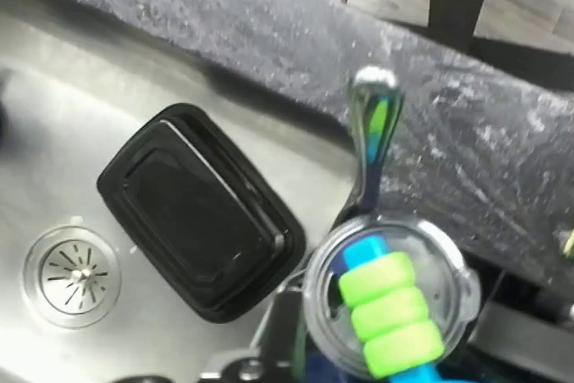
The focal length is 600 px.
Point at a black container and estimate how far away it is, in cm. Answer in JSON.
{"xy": [198, 208], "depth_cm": 63.6}
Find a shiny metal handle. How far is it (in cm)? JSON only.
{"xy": [376, 96], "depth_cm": 29.6}
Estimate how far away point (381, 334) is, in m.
0.28
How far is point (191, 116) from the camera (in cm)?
63.7
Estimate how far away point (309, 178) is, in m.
0.65
